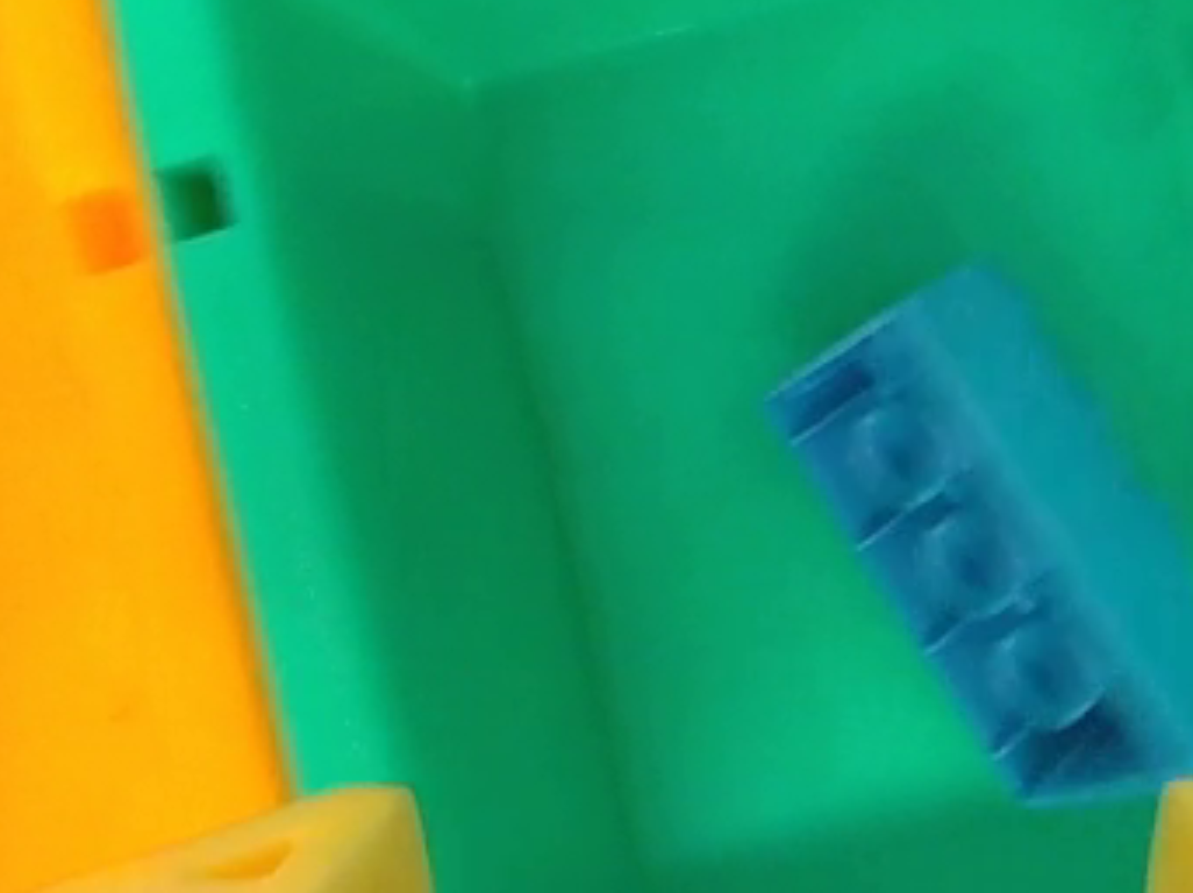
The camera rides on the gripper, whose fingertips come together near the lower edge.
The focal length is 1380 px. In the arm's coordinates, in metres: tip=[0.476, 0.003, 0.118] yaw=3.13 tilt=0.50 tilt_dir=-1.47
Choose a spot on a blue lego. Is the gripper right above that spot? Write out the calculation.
Blue lego: pixel (974, 476)
Spot straight below the gripper: (826, 615)
Gap right in the image ≈ 0.019 m
Gap up in the image ≈ 0.021 m
Image right, in the arm's axes = (cos(yaw), sin(yaw)) = (cos(3.13), sin(3.13)) = (-1.000, 0.012)
Image up, in the arm's axes = (-sin(yaw), cos(yaw)) = (-0.012, -1.000)
Move = gap right × image right + gap up × image up = 0.019 × (-1.000, 0.012) + 0.021 × (-0.012, -1.000) = (-0.019, -0.021) m
Goal = tip + move = (0.476, 0.003) + (-0.019, -0.021) = (0.457, -0.018) m
Length of the move = √((-0.019)² + (-0.021)²) = 0.028 m
Lined up (within 0.02 m)? 0.028 ≥ 0.02, so no
